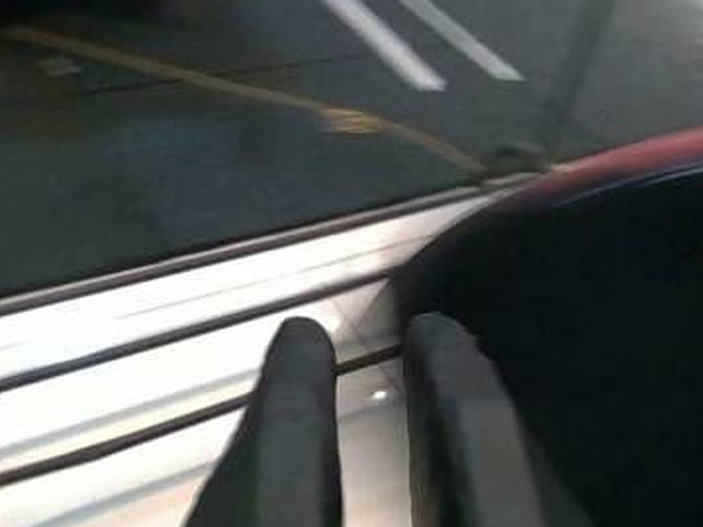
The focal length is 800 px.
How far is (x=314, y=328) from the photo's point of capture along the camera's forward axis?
0.098 m

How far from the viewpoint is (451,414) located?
0.077m

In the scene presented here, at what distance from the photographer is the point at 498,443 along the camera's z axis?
0.244 feet

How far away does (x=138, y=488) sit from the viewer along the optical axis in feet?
2.781

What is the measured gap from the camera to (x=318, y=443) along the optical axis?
0.259 feet

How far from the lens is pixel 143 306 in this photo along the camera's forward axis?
1032 millimetres
